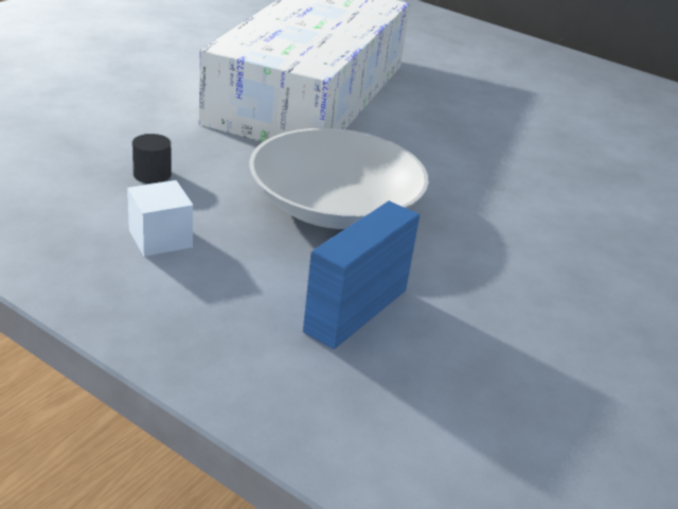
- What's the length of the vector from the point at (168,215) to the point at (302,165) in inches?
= 5.6
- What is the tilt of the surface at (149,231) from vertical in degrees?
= 0
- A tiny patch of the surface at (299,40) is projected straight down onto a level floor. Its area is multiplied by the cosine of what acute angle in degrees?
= 0
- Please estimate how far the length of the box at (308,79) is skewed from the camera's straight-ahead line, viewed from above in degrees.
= 16
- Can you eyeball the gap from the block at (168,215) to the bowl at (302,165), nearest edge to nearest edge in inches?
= 2.1
